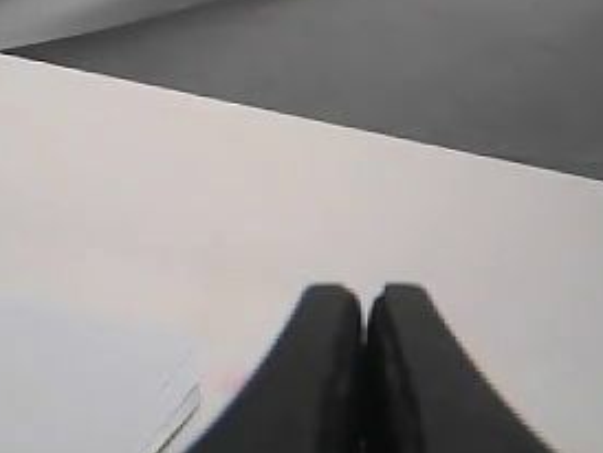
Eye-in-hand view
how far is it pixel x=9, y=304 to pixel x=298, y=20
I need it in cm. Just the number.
52.5
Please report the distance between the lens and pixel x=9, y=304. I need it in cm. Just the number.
54.1
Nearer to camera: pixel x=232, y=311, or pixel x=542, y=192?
pixel x=232, y=311
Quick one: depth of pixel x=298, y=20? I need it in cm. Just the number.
99.3
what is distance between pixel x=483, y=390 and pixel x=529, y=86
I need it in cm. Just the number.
89.8
